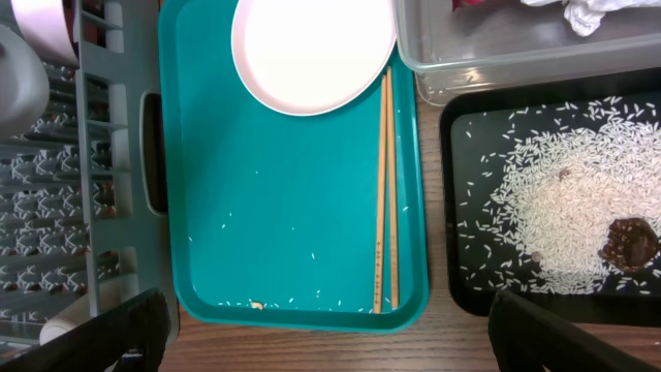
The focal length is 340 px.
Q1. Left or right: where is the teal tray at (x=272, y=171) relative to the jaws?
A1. left

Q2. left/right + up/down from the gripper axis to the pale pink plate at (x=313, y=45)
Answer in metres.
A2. 0.018 meters left and 0.058 meters up

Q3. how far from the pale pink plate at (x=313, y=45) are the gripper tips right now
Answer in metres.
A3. roughly 0.324 meters

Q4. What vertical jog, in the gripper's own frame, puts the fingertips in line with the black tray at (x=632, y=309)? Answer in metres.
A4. 0.132 meters down

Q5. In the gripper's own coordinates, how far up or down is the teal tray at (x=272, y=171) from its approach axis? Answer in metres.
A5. 0.072 meters down

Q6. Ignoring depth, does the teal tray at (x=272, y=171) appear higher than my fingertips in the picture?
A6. yes

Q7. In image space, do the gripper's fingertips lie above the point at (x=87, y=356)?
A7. yes

